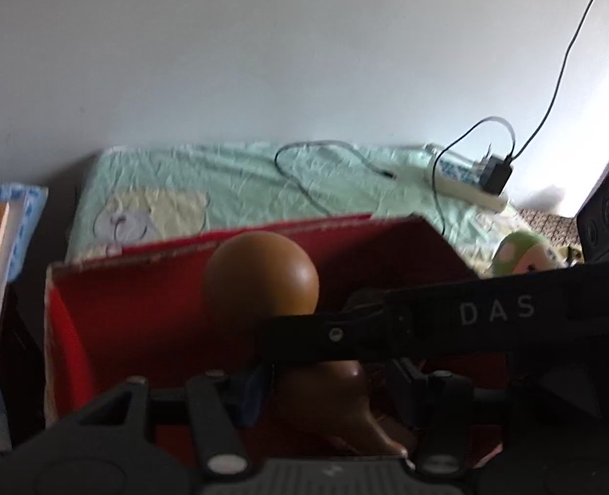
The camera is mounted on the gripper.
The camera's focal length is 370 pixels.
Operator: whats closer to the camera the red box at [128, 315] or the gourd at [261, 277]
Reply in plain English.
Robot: The gourd is closest.
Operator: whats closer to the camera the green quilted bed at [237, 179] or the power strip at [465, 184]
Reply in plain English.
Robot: The green quilted bed is closest.
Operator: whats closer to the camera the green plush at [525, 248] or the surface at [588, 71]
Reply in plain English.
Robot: The green plush at [525, 248] is closest.
